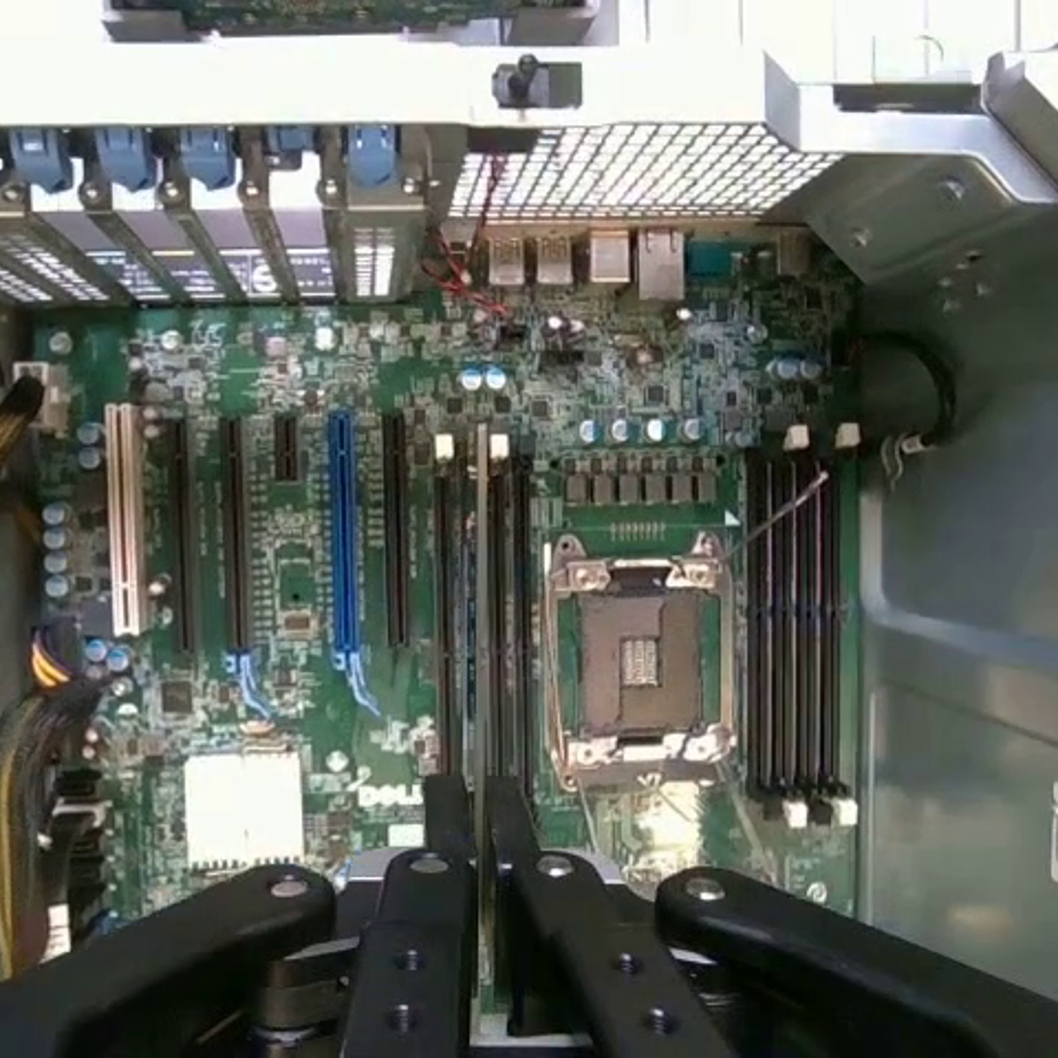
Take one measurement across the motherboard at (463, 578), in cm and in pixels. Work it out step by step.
True size ≈ 31.8 cm
Opposite edges: (45, 583), (856, 574)
Size in pixels = √((856 - 45)² + (583 - 574)²) = 811 px
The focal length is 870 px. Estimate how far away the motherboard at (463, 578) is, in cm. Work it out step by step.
Distance = focal length · true size / size in pixels = 870 · 31.8 / 811 = 34.1 cm
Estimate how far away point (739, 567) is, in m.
0.346
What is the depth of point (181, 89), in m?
0.180
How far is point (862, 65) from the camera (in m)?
0.362
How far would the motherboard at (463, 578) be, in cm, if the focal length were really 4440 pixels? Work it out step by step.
Distance = focal length · true size / size in pixels = 4440 · 31.8 / 811 = 174.1 cm
